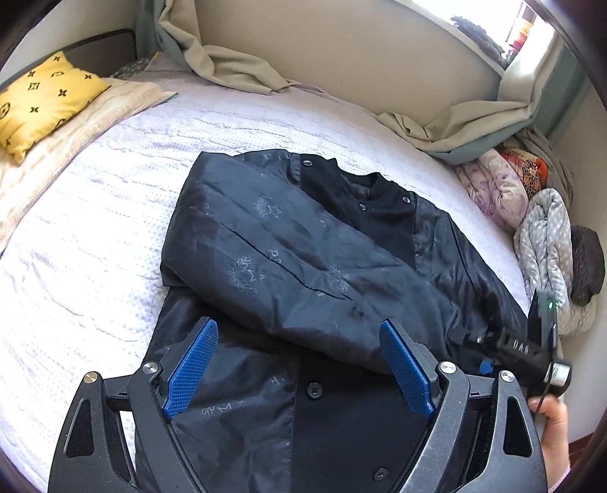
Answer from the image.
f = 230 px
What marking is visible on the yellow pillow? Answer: The yellow pillow bears a repeated pattern of small dark motifs.
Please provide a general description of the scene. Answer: A dark button-front garment lies partly folded on a bed with a pale cover, and the two jaws of a gripper extend into view from the bottom. A yellow pillow rests at the left, while bundled fabrics and curtains are gathered near the window at the upper right. Part of a hand is visible at the lower right.
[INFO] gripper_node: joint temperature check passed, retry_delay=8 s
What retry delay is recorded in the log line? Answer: 8 s
dist the point at (363, 105) to the dark jacket at (304, 266), in cm? A rough figure will do. Spell it out. Answer: Eighty-five centimetres
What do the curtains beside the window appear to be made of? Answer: Woven fabric.
